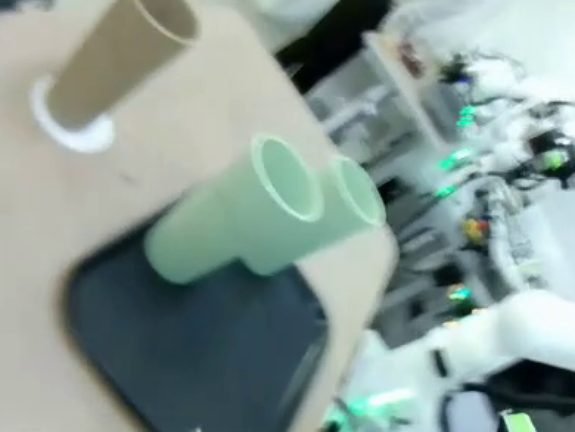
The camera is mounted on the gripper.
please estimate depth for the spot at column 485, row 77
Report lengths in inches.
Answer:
83.8
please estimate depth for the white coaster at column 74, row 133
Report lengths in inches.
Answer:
20.3
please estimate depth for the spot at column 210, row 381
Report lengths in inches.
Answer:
19.6
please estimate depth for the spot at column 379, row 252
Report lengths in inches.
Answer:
38.8
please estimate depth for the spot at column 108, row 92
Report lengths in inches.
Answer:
18.8
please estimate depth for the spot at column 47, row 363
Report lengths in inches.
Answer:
14.7
